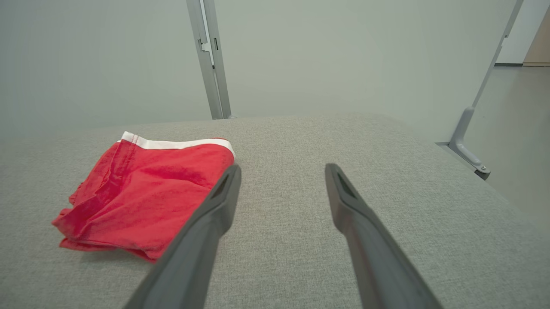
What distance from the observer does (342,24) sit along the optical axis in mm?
624

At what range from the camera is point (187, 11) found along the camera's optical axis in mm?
584

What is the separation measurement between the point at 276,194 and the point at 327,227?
0.227 feet

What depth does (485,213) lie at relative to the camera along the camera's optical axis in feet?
0.774

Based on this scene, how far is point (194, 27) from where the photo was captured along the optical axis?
603 mm

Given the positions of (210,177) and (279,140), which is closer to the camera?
(210,177)

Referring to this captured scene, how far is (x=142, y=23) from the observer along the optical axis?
58.8 centimetres

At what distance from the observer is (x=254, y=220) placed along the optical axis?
0.225 meters

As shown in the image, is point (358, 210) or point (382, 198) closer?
point (358, 210)

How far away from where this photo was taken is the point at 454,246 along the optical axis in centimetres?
20.4

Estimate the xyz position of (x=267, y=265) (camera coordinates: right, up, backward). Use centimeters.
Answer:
(-0.6, -10.0, -18.9)

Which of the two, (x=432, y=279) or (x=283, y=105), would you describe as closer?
(x=432, y=279)

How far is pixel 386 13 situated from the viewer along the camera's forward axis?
2.014 ft

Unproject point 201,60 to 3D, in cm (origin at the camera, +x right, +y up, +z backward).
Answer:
(-22.3, 28.8, -64.6)

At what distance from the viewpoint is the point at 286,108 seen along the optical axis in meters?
0.741

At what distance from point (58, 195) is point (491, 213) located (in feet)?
1.731

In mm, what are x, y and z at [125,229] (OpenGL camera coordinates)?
(-133, -68, -186)

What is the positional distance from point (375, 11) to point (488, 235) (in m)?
0.649

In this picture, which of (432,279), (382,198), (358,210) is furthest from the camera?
(382,198)

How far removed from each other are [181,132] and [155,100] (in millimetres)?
400

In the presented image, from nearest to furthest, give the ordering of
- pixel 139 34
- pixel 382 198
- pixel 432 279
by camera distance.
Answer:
pixel 432 279 → pixel 382 198 → pixel 139 34

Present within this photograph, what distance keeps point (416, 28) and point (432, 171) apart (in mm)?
579

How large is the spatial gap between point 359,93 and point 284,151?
1.729 feet
